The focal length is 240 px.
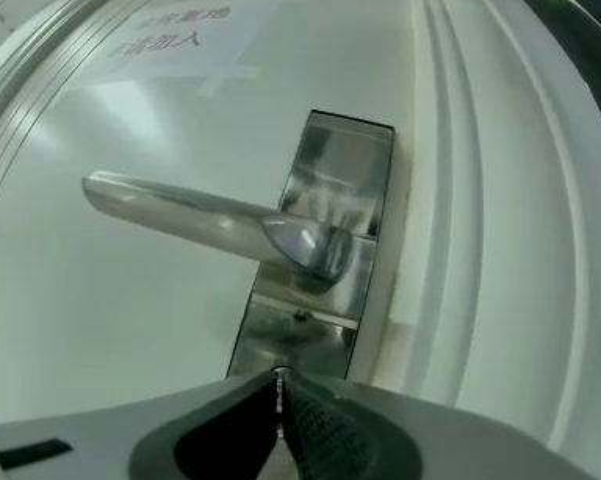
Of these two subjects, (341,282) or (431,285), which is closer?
(431,285)

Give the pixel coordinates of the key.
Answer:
(279, 391)

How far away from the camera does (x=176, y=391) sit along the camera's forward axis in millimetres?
119

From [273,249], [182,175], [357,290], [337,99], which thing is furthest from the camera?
[337,99]

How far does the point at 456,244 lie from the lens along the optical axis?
115mm

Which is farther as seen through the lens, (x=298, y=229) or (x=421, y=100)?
(x=421, y=100)

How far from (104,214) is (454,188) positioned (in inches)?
10.14

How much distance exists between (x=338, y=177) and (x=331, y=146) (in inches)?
1.11

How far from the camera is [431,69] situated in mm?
170

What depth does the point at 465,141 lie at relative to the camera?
0.135m

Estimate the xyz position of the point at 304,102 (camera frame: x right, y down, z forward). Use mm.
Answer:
(5, -119, 191)

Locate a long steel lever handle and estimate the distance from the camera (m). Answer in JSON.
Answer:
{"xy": [213, 221], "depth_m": 0.092}

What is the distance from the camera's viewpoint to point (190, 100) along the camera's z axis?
198mm

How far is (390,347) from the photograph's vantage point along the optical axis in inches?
4.53

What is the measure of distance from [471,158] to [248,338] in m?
0.175

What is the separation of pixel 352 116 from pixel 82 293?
262 millimetres

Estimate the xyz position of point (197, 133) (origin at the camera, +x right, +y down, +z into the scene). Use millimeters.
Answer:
(-86, -92, 183)

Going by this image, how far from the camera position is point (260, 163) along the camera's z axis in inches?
6.71

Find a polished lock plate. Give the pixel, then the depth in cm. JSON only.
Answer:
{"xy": [343, 160], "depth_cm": 16.4}

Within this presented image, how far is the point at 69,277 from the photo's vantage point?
145 millimetres
